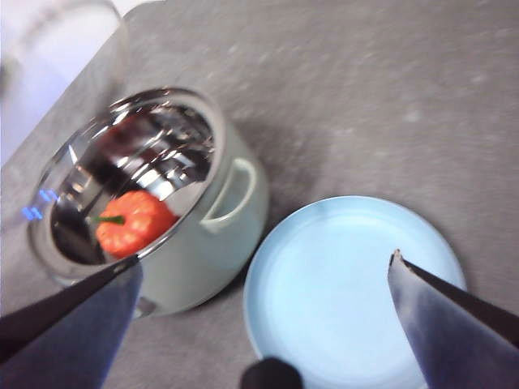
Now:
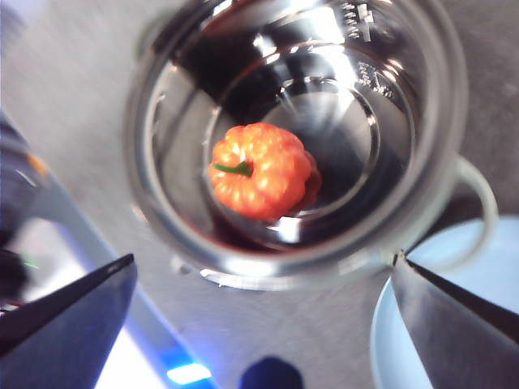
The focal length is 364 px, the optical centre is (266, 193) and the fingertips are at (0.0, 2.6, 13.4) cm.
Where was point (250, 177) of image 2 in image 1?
[124, 223]
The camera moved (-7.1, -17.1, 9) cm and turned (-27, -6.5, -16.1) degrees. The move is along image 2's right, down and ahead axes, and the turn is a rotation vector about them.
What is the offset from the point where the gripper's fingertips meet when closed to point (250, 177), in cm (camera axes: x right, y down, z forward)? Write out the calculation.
Same point in image 1: (124, 223)
Lens distortion: small
With the camera's turn undone = (124, 223) rotated by (27, 6.5, 16.1) degrees = (181, 9)
Parallax in y = 9 - 177 = -168 px
Pixels from centre = 9 - 193 = -184 px
Depth = (focal length * move down - pixels from centre * move ahead) / parallax = (364 * (-17.1) - (-184) * 9) / (-168) = (-6224.4 - (-1656)) / (-168) = -4568.4 / (-168) = 27.2 cm
Right of the camera = (x - centre x) * depth / focal length = (250 - 266) * 27.2 / 364 = -1.2 cm
Down from the camera = (y - centre y) * depth / focal length = (177 - 193) * 27.2 / 364 = -1.2 cm
From the fingertips = (right, down, depth) - fingertips = (-1.2, -1.2, 27.2) - (0.0, 2.6, 13.4) = (-1.2, -3.8, 13.8) cm
Would closing now pinch that exact spot? no
